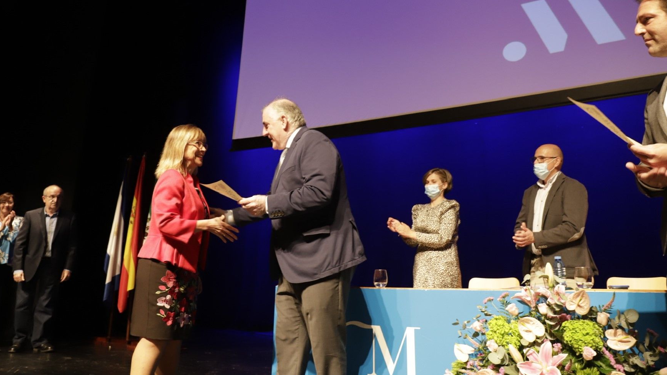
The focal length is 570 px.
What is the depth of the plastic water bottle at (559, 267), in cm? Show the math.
Opposite edges: (557, 255), (560, 281)
Physical span ~ 9.3 cm
Apparent span = sqrt((560 - 557)**2 + (281 - 255)**2) = 26 px
Distance from the camera = focal length * physical span / apparent span = 570 * 9.3 / 26 = 203.9 cm
